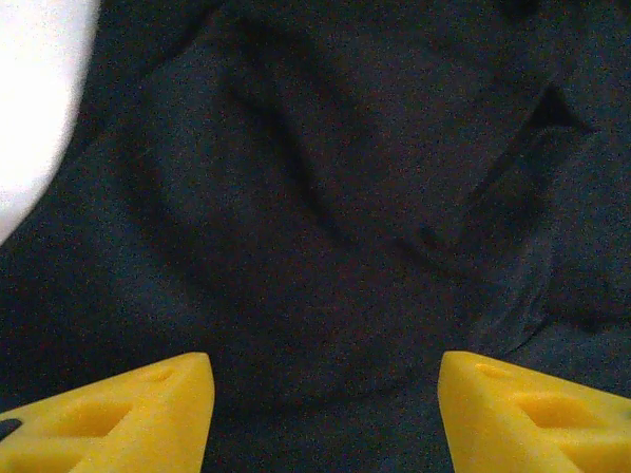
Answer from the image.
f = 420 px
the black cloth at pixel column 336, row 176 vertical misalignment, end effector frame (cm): up 2.3
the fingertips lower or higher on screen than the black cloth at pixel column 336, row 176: lower
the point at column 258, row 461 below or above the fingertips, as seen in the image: below
